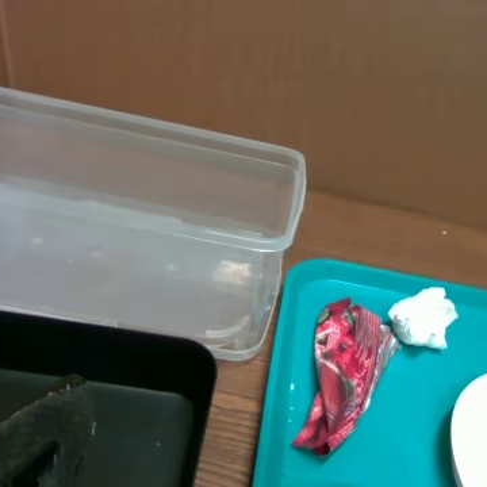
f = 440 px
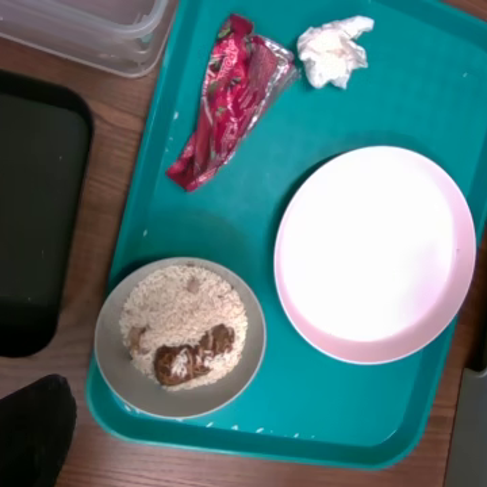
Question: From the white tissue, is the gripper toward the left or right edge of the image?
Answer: left

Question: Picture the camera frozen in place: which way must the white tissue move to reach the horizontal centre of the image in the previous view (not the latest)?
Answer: left

